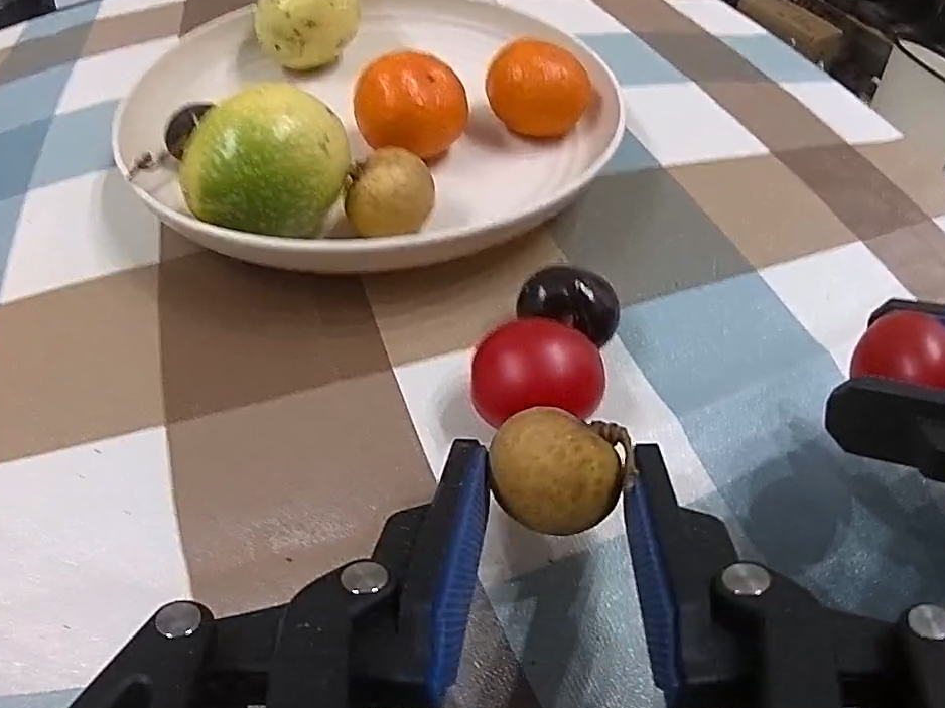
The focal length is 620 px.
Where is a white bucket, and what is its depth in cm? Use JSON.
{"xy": [927, 97], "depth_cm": 119.6}
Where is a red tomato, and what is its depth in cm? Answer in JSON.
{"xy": [530, 361], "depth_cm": 16.7}
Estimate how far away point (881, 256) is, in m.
0.280
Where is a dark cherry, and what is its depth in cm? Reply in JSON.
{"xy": [563, 292], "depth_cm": 19.1}
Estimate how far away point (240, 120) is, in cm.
17.8
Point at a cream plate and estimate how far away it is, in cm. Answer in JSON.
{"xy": [502, 183], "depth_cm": 25.6}
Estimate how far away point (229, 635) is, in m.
0.065
